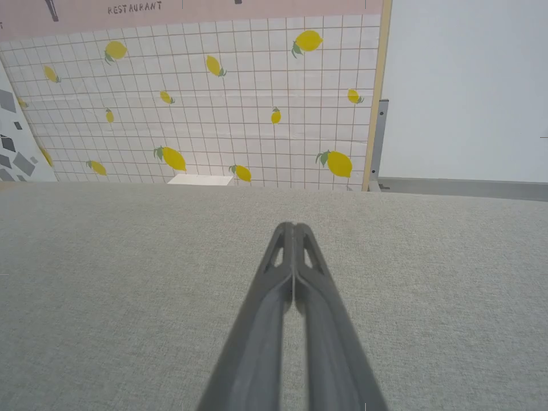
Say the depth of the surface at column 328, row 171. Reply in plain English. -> It's 95.3 centimetres away.
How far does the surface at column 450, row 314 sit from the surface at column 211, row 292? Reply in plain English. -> My estimate is 20.9 centimetres.
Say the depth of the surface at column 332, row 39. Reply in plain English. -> Maybe 75.5 centimetres.
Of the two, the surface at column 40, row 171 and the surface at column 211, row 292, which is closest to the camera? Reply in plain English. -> The surface at column 211, row 292 is closer to the camera.
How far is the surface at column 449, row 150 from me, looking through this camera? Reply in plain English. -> Estimated at 101.1 centimetres.
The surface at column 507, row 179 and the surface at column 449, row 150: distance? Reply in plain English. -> 26.2 centimetres
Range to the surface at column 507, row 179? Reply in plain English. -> Looks like 102.2 centimetres.
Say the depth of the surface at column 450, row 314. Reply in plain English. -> I'd estimate 22.9 centimetres.
